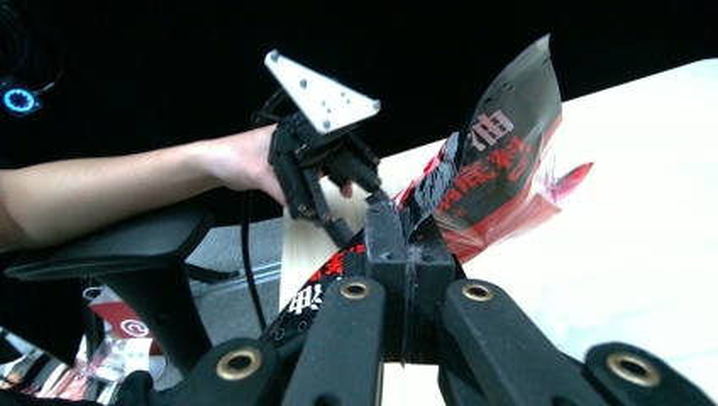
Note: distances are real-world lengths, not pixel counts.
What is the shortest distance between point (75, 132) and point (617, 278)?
1312 millimetres

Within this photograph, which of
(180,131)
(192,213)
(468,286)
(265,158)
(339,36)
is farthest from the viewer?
(180,131)

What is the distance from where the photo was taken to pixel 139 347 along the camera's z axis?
3.748ft

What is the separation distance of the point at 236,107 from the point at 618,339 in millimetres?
959

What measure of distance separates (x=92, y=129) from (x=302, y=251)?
1000 millimetres

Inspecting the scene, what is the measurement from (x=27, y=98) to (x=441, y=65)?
1097 millimetres

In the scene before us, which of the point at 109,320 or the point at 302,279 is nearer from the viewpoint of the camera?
the point at 302,279

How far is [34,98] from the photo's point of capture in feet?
3.242

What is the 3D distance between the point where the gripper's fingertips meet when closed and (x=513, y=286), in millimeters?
218

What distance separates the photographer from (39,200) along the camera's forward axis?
1.180 ft

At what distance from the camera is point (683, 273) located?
25.9 cm

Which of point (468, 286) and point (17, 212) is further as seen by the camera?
point (17, 212)

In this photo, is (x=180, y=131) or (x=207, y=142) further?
(x=180, y=131)

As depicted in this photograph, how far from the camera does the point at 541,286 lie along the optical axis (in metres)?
0.282

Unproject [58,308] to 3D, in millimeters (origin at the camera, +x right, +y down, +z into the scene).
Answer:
(-895, 313, 1090)

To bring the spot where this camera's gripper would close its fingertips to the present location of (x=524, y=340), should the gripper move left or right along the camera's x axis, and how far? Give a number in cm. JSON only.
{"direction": "right", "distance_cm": 1.7}

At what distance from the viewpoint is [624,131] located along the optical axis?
1.323 ft

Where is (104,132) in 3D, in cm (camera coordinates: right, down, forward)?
(-73.5, -20.8, 105.7)

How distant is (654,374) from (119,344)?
1448 millimetres

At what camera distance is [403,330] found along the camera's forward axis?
3.23 inches

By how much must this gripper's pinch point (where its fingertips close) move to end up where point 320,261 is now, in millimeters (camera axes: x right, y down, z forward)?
(-46, 50, 261)

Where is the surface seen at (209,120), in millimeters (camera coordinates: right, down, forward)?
(-411, -231, 1013)

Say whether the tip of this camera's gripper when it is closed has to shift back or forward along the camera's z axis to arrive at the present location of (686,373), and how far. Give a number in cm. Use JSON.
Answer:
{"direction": "forward", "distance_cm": 10.1}

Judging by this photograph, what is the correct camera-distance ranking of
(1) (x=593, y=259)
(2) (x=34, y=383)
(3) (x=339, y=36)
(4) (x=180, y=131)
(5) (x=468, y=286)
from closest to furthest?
(5) (x=468, y=286), (1) (x=593, y=259), (3) (x=339, y=36), (4) (x=180, y=131), (2) (x=34, y=383)

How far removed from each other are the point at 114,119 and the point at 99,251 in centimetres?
83.4

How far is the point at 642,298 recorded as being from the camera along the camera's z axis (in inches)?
9.94

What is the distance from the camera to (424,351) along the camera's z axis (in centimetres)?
8.3
